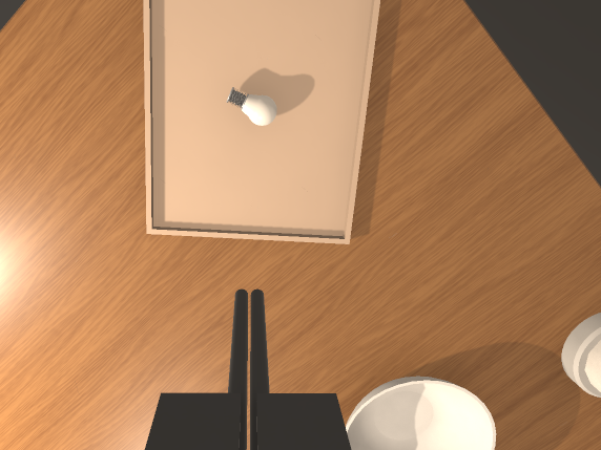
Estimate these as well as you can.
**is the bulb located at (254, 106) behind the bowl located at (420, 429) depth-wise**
No

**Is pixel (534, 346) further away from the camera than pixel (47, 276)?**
Yes

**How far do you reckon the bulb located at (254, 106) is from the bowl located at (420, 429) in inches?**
About 14.8 inches

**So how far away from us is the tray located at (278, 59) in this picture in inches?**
About 14.3 inches

